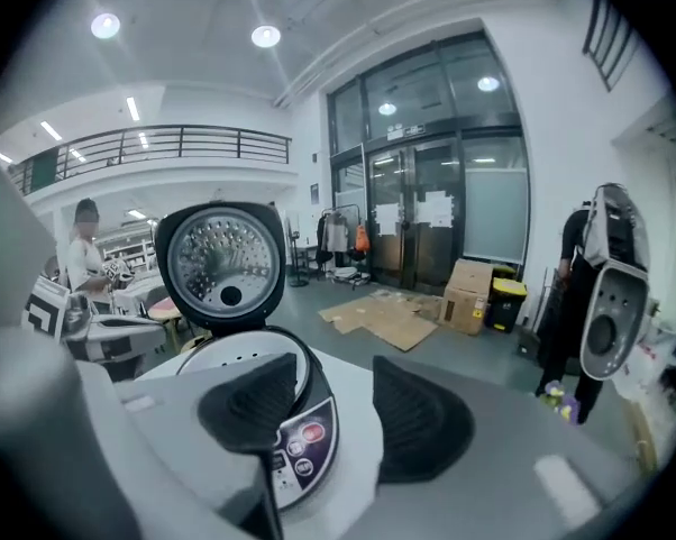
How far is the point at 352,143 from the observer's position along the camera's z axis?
122.43 inches

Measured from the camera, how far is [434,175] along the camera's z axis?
2.175 meters

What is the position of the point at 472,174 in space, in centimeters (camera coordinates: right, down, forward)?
(186.2, -133.2, 182.5)

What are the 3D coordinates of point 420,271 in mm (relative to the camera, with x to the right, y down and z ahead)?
(1381, 15, 2683)

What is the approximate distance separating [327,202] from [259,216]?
3.564 metres

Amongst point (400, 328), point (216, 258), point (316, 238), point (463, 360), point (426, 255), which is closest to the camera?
point (216, 258)

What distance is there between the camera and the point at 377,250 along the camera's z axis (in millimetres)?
3194

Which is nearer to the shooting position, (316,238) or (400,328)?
(400,328)

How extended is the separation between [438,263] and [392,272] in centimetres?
84.7

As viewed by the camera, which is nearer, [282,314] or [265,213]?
[265,213]

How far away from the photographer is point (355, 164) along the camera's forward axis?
10.334 feet

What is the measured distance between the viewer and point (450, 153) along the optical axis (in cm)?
190.7

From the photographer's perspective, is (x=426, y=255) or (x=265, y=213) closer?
(x=265, y=213)

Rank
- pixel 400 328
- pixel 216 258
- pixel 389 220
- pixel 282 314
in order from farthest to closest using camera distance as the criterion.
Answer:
1. pixel 389 220
2. pixel 282 314
3. pixel 400 328
4. pixel 216 258

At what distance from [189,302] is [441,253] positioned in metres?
2.848

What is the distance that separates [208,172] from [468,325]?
476.5 centimetres

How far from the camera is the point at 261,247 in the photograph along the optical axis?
1.101 feet

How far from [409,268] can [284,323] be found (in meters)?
2.169

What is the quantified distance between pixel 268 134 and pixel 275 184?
1322mm

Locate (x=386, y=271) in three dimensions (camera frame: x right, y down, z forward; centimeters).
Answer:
(92.4, 2.0, 314.3)

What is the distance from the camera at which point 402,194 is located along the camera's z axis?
259.3cm

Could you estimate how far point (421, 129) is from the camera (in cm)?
201.6

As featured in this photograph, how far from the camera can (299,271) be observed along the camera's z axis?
400.1 centimetres
